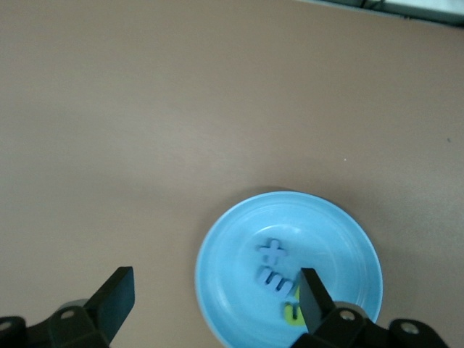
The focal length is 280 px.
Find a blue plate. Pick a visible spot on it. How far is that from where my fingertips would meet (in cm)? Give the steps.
Where the fingertips would meet: pixel (216, 283), depth ≈ 16.4 cm
Blue plate: pixel (316, 235), depth ≈ 31.5 cm
Ahead = object depth − fingertip depth = 31.5 − 16.4 = 15.1 cm
Right of the fingertips ≈ 10.2 cm
Down from the fingertips ≈ 0.4 cm
Distance = √(ahead² + right² + down²) = √(15.1² + 10.2² + 0.4²) = 18.2 cm
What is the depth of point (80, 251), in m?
0.366
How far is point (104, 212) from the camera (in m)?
0.360
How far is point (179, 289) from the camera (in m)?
0.347
